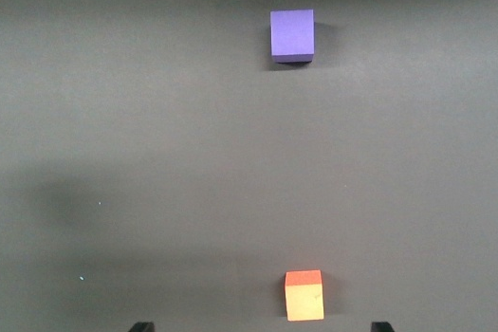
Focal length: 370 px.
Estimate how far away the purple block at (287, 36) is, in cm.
52.9
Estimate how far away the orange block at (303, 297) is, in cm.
61.2
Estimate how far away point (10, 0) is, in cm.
59.0
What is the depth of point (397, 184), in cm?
62.0
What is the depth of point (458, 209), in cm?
62.3
